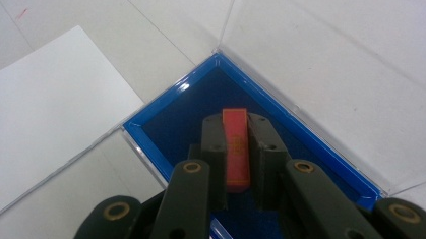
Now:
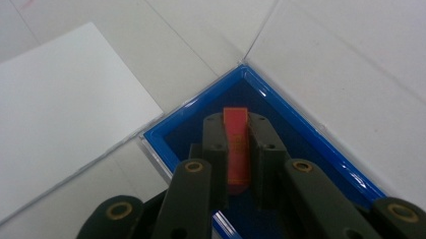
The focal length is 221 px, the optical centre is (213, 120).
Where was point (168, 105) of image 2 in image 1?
[148, 97]
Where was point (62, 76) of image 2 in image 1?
[53, 78]
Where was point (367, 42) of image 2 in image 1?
[349, 20]
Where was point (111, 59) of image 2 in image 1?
[97, 58]
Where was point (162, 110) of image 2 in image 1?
[143, 102]
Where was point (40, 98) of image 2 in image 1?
[34, 99]
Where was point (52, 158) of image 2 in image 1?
[46, 152]
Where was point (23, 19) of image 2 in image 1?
[18, 28]
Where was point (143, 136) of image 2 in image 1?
[123, 127]
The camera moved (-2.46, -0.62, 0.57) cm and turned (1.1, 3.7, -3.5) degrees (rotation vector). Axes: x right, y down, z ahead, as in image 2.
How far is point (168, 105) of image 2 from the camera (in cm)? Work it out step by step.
Match in image 1: (148, 97)
Lens distortion: small
Without the rotation = (148, 97) rotated by (-1.1, -3.7, 3.5) degrees = (134, 96)
Shift in x = 134 − 168 = -34 px
Pixels from centre = 134 − 213 = -79 px
Depth = (focal length × move right − pixels from centre × move ahead) / shift = (221 × (-2.46) − (-79) × 0.57) / (-34) = (-543.66 − (-45.03)) / (-34) = -498.63 / (-34) = 14.7 cm
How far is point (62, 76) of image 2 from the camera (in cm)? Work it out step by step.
Match in image 1: (53, 78)
Lens distortion: small
Without the rotation = (53, 78) rotated by (-1.1, -3.7, 3.5) degrees = (34, 70)
Shift in x = 34 − 62 = -28 px
Pixels from centre = 34 − 213 = -179 px
Depth = (focal length × move right − pixels from centre × move ahead) / shift = (221 × (-2.46) − (-179) × 0.57) / (-28) = (-543.66 − (-102.03)) / (-28) = -441.63 / (-28) = 15.8 cm
